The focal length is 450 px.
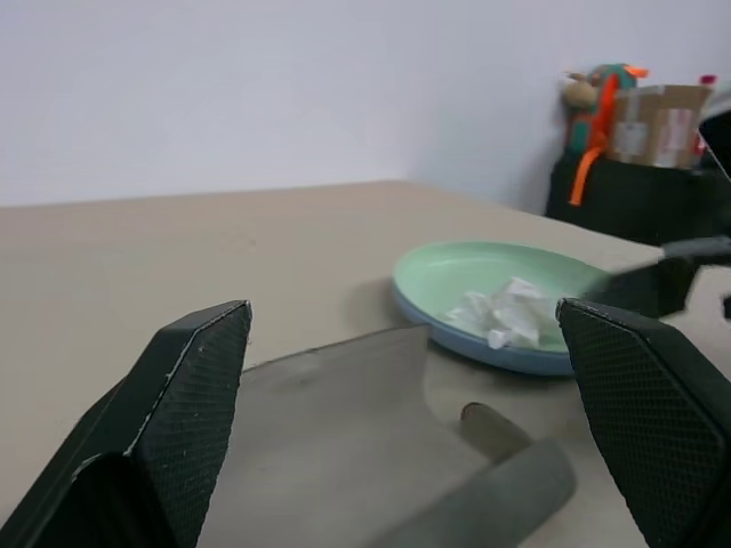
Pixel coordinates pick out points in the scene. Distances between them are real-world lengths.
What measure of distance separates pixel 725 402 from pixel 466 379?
0.227m

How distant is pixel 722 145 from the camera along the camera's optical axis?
0.661ft

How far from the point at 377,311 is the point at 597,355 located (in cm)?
28.5

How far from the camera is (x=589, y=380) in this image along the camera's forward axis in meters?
0.088

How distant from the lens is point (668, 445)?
65 mm

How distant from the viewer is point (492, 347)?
271 mm

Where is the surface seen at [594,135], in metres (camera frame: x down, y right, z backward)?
(-0.386, 0.628, -1.225)

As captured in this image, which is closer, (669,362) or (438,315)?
(669,362)

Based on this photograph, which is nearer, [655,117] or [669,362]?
[669,362]

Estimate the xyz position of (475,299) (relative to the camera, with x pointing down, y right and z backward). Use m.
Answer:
(0.017, 0.079, -0.323)

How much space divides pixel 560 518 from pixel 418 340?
0.100 metres

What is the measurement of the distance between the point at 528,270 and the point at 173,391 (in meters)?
0.411

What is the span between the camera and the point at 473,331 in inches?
11.46

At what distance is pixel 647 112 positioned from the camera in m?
1.001

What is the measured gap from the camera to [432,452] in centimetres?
22.0

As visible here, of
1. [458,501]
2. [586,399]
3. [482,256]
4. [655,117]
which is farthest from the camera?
[655,117]

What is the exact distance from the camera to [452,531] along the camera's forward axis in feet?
0.492

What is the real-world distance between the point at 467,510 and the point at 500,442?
2.26 inches

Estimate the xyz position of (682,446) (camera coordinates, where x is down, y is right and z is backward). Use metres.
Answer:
(0.024, 0.045, -0.063)

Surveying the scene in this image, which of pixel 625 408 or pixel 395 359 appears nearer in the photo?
pixel 625 408

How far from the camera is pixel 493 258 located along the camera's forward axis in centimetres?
44.4

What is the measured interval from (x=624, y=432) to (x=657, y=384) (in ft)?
0.043

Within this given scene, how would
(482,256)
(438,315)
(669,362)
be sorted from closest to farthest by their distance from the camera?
(669,362), (438,315), (482,256)
